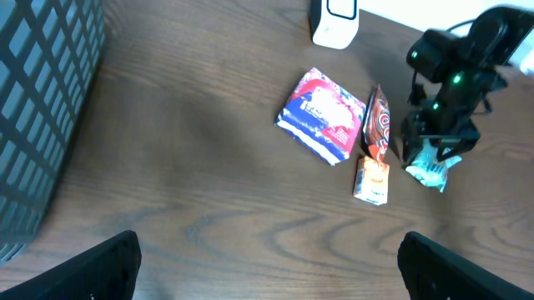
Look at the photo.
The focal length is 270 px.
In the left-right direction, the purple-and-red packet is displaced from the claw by 9.1 cm to the right.
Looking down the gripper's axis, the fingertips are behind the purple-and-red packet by 37.4 cm.
